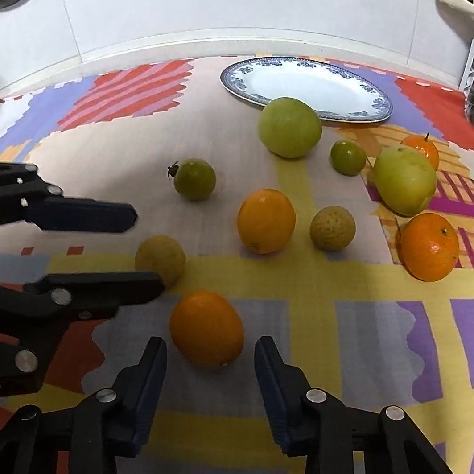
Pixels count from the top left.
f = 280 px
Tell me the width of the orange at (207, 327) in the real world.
Roughly 30 millimetres
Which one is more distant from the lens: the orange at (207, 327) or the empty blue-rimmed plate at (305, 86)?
The empty blue-rimmed plate
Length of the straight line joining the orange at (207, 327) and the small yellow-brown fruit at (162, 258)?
Roughly 47 millimetres
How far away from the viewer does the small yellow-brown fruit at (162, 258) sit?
Roughly 138 millimetres
